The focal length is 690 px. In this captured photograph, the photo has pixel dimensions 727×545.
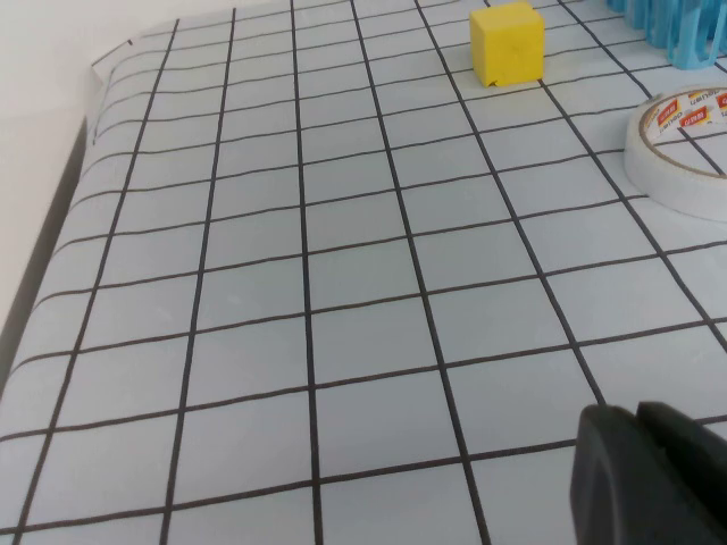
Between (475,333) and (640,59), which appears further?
(640,59)

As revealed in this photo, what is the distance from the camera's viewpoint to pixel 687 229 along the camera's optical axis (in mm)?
304

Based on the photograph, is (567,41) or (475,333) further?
(567,41)

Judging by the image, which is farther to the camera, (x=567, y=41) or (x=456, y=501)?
(x=567, y=41)

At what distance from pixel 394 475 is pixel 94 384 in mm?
130

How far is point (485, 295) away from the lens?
0.288 m

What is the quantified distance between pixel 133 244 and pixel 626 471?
1.005 feet

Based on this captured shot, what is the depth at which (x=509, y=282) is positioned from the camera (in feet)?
0.962

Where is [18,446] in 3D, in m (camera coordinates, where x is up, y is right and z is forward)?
(-0.062, -0.127, 0.257)

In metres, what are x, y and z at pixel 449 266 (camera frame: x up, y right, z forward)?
(0.006, 0.038, 0.306)

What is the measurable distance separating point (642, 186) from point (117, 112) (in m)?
0.343

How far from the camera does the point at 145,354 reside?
0.287m

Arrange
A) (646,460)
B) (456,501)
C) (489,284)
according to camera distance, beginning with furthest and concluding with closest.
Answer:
(489,284) > (456,501) > (646,460)

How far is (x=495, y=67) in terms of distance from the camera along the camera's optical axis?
424 millimetres

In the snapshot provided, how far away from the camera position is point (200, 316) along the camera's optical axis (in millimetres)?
302

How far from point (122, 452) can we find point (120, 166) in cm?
22.0

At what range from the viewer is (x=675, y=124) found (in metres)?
0.365

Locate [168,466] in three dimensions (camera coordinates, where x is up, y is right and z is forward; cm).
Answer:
(-6.5, -6.8, 24.2)

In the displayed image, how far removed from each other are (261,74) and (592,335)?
33.2 centimetres

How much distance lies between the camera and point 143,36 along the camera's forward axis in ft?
1.950

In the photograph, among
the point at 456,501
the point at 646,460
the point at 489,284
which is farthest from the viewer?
the point at 489,284

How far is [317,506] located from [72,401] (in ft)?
0.374

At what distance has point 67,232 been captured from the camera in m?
0.371
